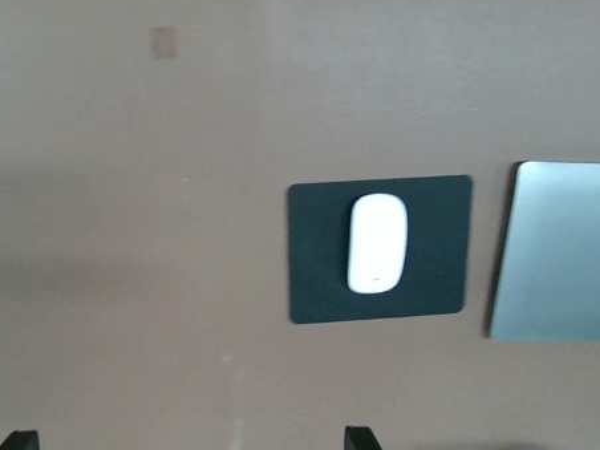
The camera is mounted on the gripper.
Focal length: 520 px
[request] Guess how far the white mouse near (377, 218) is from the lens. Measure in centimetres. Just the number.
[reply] 55.2
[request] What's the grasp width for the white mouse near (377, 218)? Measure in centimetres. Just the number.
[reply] 6.3
